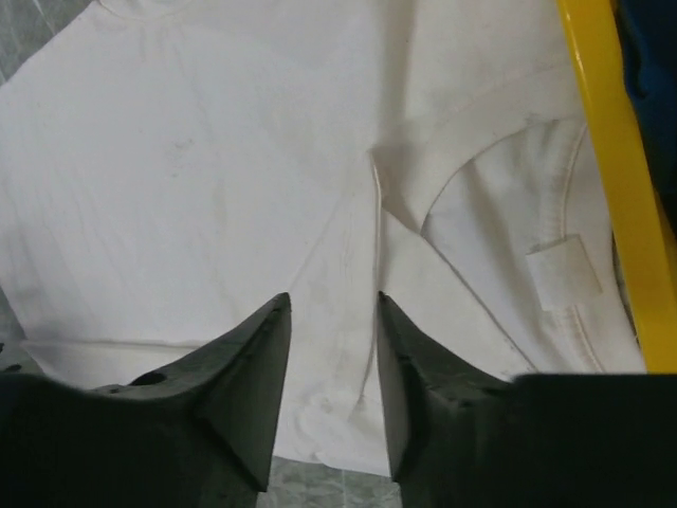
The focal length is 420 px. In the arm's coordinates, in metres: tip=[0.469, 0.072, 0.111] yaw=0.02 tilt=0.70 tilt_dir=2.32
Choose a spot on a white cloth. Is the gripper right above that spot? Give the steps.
White cloth: pixel (188, 143)
Where the gripper would land: (423, 231)
Offset right in the image ≈ -0.168 m
Offset up in the image ≈ 0.037 m
Image right, in the arm's axes = (cos(yaw), sin(yaw)) = (cos(0.02), sin(0.02)) = (1.000, 0.020)
Image up, in the arm's axes = (-sin(yaw), cos(yaw)) = (-0.020, 1.000)
Move = offset right · image right + offset up · image up = -0.168 · (1.000, 0.020) + 0.037 · (-0.020, 1.000) = (-0.169, 0.034) m
Goal = tip + move = (0.469, 0.072) + (-0.169, 0.034) = (0.300, 0.106) m
Length of the move = √((-0.169)² + 0.034²) = 0.172 m
Lined up (within 0.02 m)? 0.172 ≥ 0.02, so no
